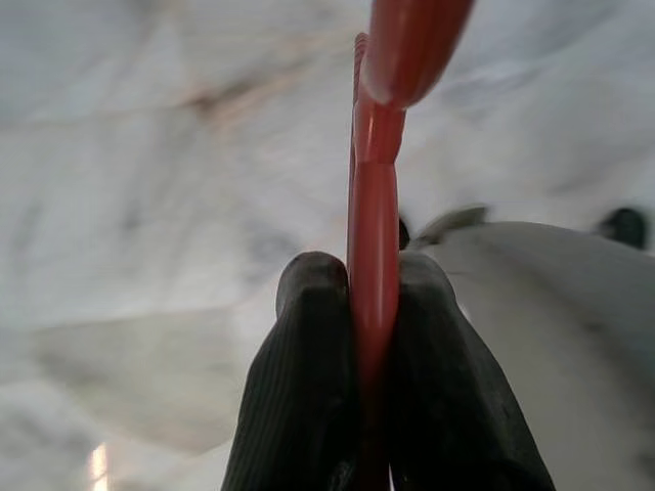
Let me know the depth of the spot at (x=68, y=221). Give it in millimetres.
771mm.
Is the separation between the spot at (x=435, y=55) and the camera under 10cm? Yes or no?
Yes.
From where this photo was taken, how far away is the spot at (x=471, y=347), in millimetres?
60mm.
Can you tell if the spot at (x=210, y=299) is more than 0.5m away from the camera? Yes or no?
Yes.
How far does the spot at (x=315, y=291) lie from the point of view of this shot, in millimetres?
71mm.
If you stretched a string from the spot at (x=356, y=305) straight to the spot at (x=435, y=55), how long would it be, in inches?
1.6in.
